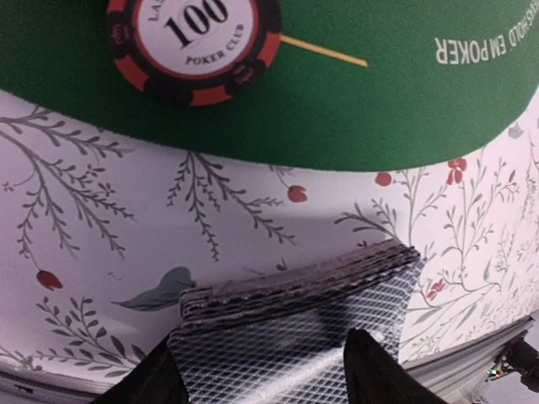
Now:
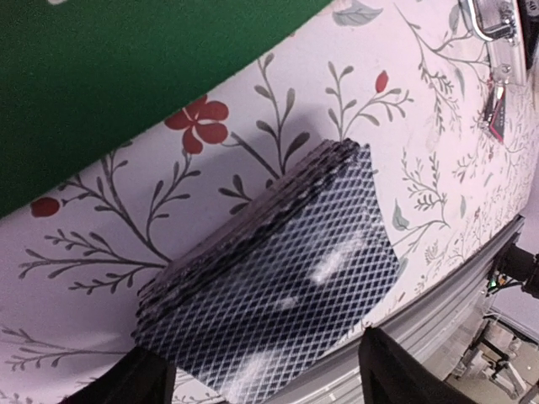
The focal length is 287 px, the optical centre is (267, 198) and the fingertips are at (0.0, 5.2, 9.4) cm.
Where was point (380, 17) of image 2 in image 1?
[523, 135]
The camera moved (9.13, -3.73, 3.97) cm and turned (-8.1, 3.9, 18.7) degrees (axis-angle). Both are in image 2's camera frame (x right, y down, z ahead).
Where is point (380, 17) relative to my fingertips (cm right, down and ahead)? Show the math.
Same point in image 1: (523, 135)
Lens distortion: too large to triangulate
Depth by eye ≈ 10.1 cm
Right of the camera ≈ 4.9 cm
Down from the camera ≈ -7.9 cm
From the fingertips = (right, down, depth) − fingertips = (4.9, -7.9, 10.1) − (0.0, 5.2, 9.4) = (4.9, -13.1, 0.7) cm
Between the fingers? no
